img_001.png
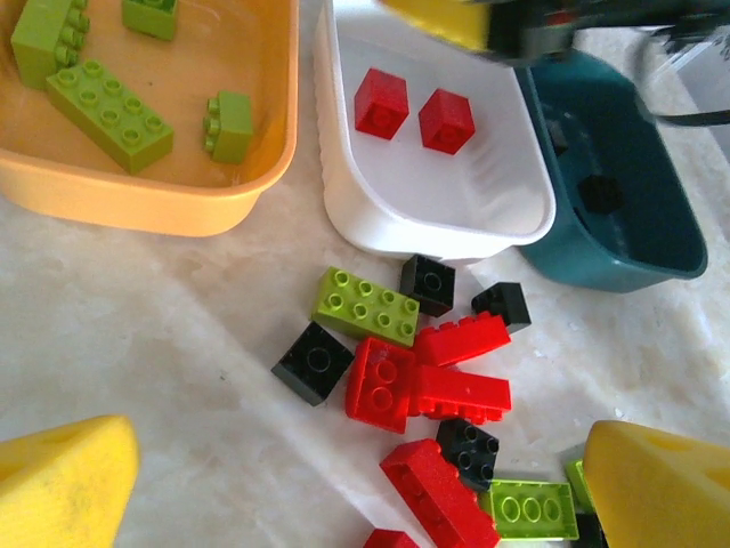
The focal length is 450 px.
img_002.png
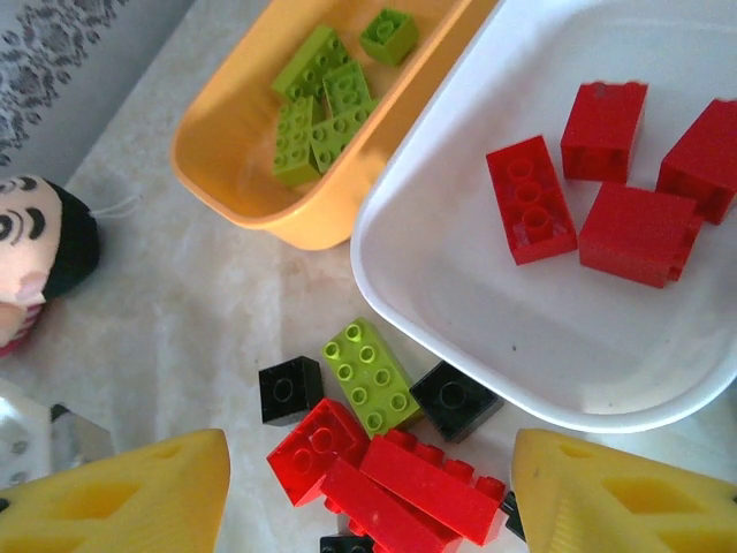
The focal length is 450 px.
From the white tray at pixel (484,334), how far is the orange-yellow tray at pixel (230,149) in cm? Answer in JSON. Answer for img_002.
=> {"result_cm": 24.8}
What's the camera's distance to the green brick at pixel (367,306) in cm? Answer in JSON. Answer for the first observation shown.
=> {"result_cm": 27.2}
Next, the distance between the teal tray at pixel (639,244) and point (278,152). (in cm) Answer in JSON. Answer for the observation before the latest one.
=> {"result_cm": 36.1}
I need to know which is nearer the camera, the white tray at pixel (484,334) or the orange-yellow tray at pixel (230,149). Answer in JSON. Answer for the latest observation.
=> {"result": "white tray"}
